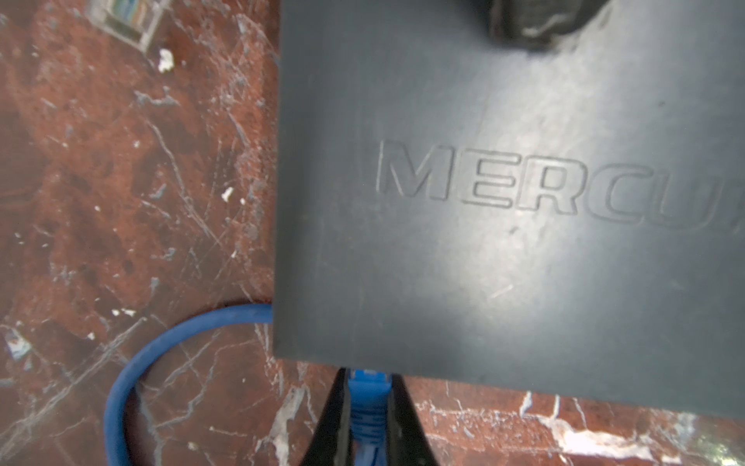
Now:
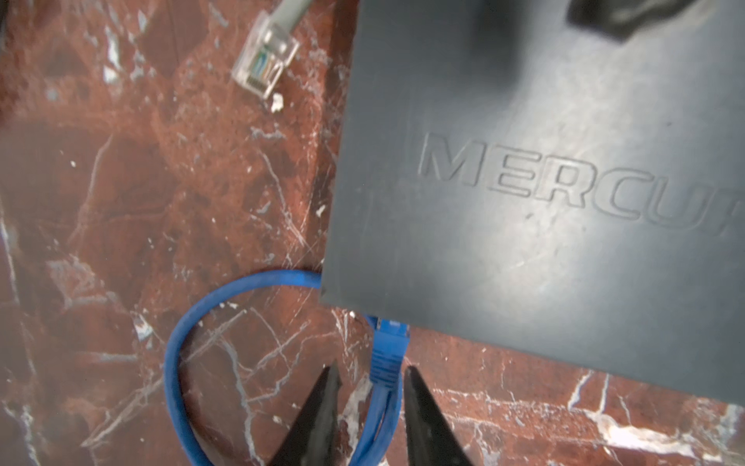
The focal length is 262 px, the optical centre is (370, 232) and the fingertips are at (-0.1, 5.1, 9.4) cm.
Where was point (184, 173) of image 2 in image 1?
[55, 149]
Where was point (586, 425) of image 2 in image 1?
[539, 432]
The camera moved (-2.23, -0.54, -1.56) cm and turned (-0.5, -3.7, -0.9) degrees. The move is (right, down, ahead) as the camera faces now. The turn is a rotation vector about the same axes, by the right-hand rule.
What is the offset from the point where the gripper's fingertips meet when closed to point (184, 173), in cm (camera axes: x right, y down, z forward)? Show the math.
In image 1: (55, 149)
Lens distortion: small
Without the rotation = (55, 149) rotated by (0.5, 3.7, 0.9) degrees = (94, 148)
Disparity in x = 94 − 184 = -90 px
Pixels from centre = 94 − 370 = -276 px
Depth = (focal length × move right − pixels from centre × move ahead) ÷ disparity = (262 × (-2.23) − (-276) × (-1.56)) ÷ (-90) = (-584.26 − 430.56) ÷ (-90) = -1014.82 ÷ (-90) = 11.3 cm
Right of the camera ≈ -8.1 cm
Down from the camera ≈ -2.4 cm
From the fingertips = (right, down, depth) − fingertips = (-8.1, -2.4, 11.3) − (-0.1, 5.1, 9.4) = (-8.0, -7.5, 1.9) cm
Is that point where the fingertips would close? no
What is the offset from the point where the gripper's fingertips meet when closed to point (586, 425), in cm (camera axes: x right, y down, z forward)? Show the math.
In image 1: (539, 432)
Lens distortion: small
Without the rotation = (539, 432) rotated by (0.5, 3.7, 0.9) degrees = (559, 440)
Disparity in x = 559 − 586 = -27 px
Pixels from centre = 559 − 370 = 189 px
Depth = (focal length × move right − pixels from centre × move ahead) ÷ disparity = (262 × (-2.23) − 189 × (-1.56)) ÷ (-27) = (-584.26 − (-294.84)) ÷ (-27) = -289.42 ÷ (-27) = 10.7 cm
Right of the camera ≈ 8.8 cm
Down from the camera ≈ 7.4 cm
From the fingertips = (right, down, depth) − fingertips = (8.8, 7.4, 10.7) − (-0.1, 5.1, 9.4) = (8.9, 2.3, 1.3) cm
Is that point where the fingertips would close? no
